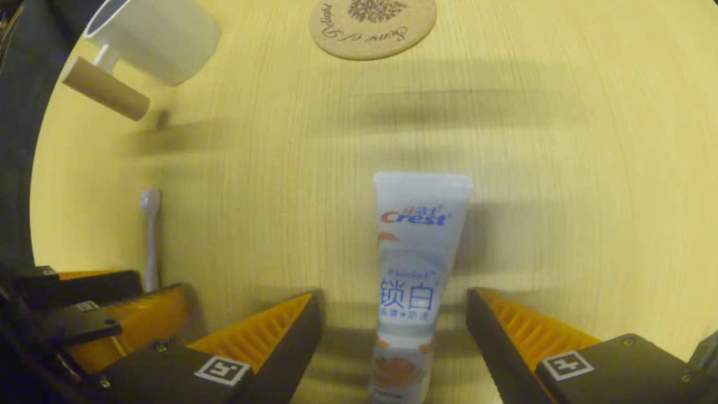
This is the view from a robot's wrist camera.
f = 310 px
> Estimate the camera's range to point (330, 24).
18.0 cm.
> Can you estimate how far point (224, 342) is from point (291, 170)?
11.6 cm.
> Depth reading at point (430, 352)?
13.5 cm.
